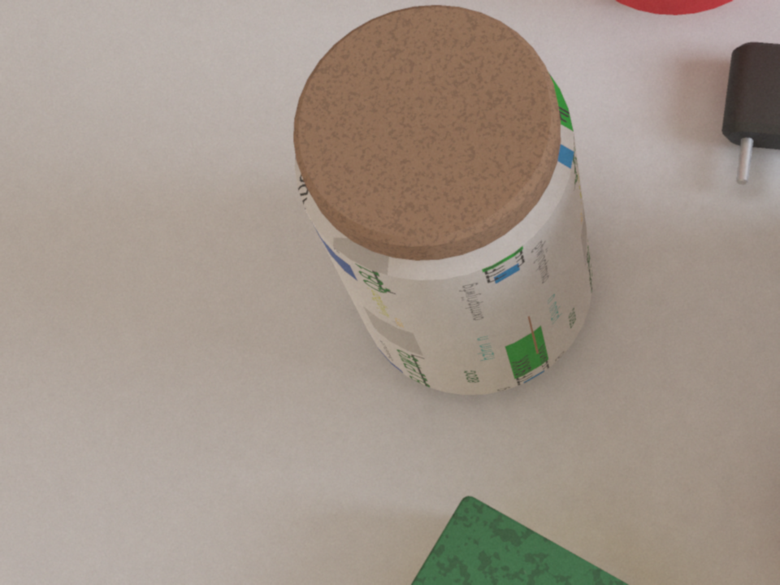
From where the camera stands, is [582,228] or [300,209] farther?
[300,209]

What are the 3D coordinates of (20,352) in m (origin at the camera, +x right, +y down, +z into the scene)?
(-0.141, 0.023, 0.645)

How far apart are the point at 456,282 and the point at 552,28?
0.624 feet

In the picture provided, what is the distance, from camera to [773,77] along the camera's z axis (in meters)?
0.615

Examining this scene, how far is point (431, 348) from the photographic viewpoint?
56.0cm

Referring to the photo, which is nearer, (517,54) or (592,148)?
(517,54)

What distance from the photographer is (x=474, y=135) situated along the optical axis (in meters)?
0.490

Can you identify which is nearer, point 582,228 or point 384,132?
point 384,132

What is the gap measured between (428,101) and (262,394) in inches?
6.61

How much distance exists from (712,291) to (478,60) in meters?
0.158

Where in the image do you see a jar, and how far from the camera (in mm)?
[448, 196], 484 mm

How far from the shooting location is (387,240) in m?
0.484

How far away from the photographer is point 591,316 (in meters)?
0.613

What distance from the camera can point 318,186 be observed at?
492mm

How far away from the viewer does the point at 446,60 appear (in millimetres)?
500

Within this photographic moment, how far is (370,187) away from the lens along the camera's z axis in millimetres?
489

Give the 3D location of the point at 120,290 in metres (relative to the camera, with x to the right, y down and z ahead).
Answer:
(-0.103, -0.001, 0.647)

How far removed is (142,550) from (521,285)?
183 mm
